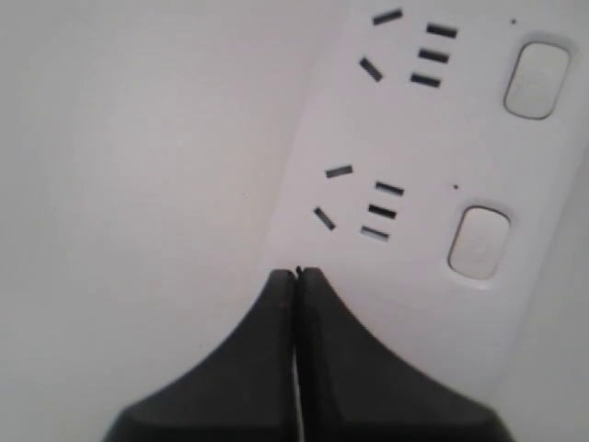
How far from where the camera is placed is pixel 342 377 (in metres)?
0.068

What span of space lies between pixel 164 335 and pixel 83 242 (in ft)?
0.179

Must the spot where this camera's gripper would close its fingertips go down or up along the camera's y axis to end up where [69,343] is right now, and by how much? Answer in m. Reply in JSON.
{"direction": "down", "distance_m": 0.032}

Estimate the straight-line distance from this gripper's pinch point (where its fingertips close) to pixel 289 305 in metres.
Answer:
0.026

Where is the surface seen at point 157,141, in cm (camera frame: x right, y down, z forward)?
(-5.6, -2.4, 18.8)

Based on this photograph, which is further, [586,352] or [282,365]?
[586,352]

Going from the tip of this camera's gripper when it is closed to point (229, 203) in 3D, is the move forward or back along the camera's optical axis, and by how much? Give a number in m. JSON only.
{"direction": "forward", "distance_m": 0.061}

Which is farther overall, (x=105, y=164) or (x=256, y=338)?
(x=105, y=164)

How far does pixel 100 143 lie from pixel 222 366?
0.151m

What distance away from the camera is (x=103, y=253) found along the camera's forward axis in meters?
0.198

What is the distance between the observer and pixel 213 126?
18.0 centimetres

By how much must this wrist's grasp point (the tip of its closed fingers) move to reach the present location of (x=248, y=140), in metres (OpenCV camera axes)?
(-0.019, -0.055, 0.057)

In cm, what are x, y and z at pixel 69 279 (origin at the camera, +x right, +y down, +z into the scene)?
(-9.9, 3.5, 20.3)

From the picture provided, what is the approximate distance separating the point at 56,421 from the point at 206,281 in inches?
4.04

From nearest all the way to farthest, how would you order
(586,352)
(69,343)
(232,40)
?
(586,352), (232,40), (69,343)

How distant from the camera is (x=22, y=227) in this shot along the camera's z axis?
8.20 inches

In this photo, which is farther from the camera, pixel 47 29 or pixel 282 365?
pixel 47 29

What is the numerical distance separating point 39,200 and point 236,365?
172mm

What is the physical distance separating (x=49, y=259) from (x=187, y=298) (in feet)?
0.227

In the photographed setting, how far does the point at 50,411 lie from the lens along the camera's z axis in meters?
0.210

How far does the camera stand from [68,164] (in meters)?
0.200

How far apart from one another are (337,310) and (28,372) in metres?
0.186

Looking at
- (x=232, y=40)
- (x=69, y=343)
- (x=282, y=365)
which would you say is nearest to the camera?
(x=282, y=365)

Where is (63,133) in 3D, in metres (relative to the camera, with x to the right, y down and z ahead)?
(-0.100, -0.029, 0.200)

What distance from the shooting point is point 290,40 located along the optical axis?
0.166 metres

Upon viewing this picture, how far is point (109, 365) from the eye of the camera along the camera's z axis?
0.200m

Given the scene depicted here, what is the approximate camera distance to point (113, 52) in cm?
19.1
